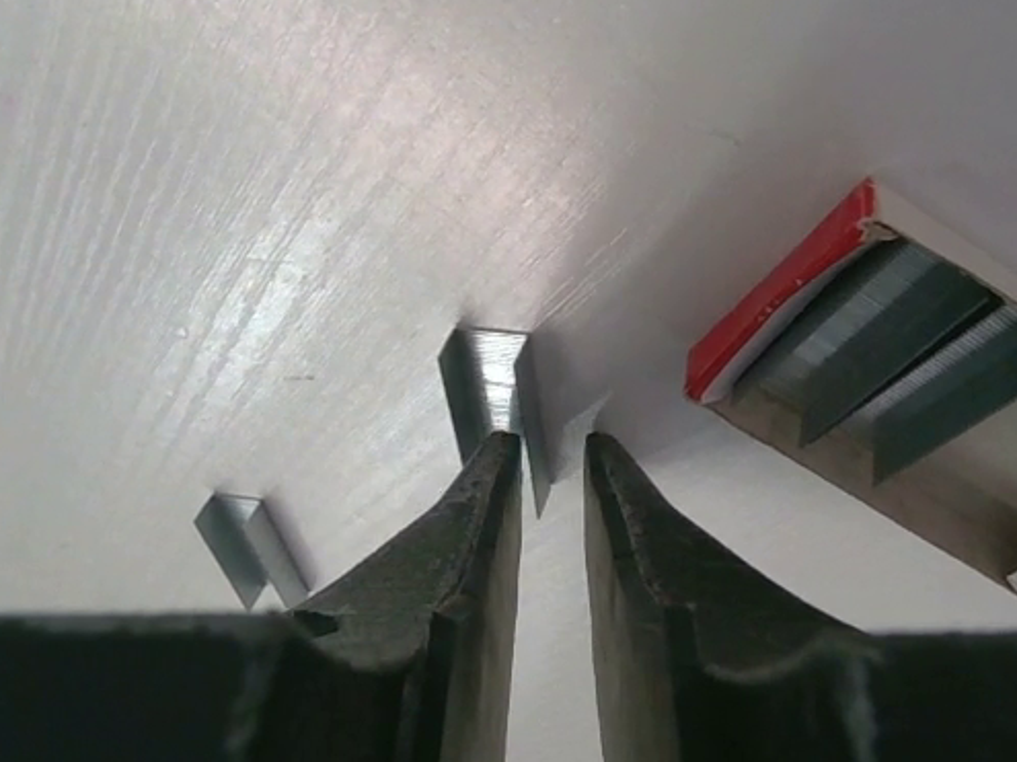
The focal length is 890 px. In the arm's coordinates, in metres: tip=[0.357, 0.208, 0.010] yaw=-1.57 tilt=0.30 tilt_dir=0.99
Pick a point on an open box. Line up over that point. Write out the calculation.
Open box: at (981, 399)
Going straight down, the gripper lands at: (558, 434)
Gap right in the picture ≈ 0.059 m
Gap up in the picture ≈ 0.031 m
Picture right, in the arm's axes = (cos(yaw), sin(yaw)) = (cos(-1.57), sin(-1.57)) = (0.001, -1.000)
Picture up, in the arm's axes = (-sin(yaw), cos(yaw)) = (1.000, 0.001)
Move = gap right × picture right + gap up × picture up = 0.059 × (0.001, -1.000) + 0.031 × (1.000, 0.001) = (0.031, -0.059) m
Goal = tip + move = (0.357, 0.208) + (0.031, -0.059) = (0.388, 0.149) m
Distance to move = √(0.031² + (-0.059)²) = 0.067 m
Lined up before moving (within 0.02 m)? 0.067 ≥ 0.02, so no
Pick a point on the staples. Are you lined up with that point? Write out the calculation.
Staples: at (490, 391)
Going straight down, the gripper lands at: (558, 434)
Gap right in the picture ≈ -0.011 m
Gap up in the picture ≈ 0.010 m
Picture right, in the arm's axes = (cos(yaw), sin(yaw)) = (cos(-1.57), sin(-1.57)) = (0.001, -1.000)
Picture up, in the arm's axes = (-sin(yaw), cos(yaw)) = (1.000, 0.001)
Move = gap right × picture right + gap up × picture up = -0.011 × (0.001, -1.000) + 0.010 × (1.000, 0.001) = (0.010, 0.011) m
Goal = tip + move = (0.357, 0.208) + (0.010, 0.011) = (0.367, 0.219) m
Distance to move = √(0.010² + 0.011²) = 0.015 m
Lined up (within 0.02 m)? 0.015 < 0.02, so yes
